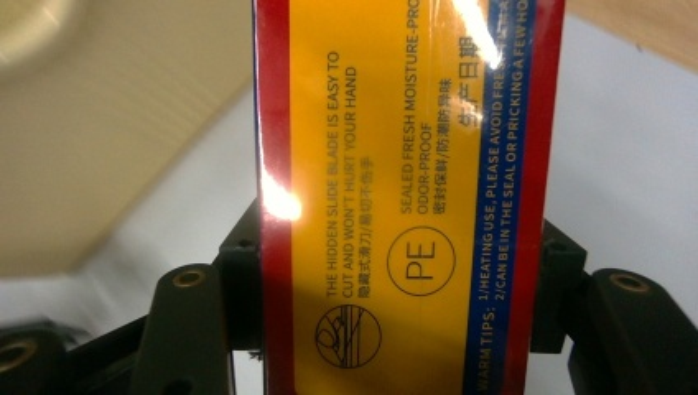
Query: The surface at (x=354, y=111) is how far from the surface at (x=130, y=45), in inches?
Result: My estimate is 7.6in.
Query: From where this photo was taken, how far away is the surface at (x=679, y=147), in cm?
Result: 21.8cm, roughly.
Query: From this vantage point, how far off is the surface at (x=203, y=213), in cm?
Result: That's 27.9cm.
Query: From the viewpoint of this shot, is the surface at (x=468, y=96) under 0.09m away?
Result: Yes.
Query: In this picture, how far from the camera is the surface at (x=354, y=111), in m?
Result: The surface at (x=354, y=111) sits about 0.065m away.
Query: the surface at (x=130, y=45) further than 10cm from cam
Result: Yes.
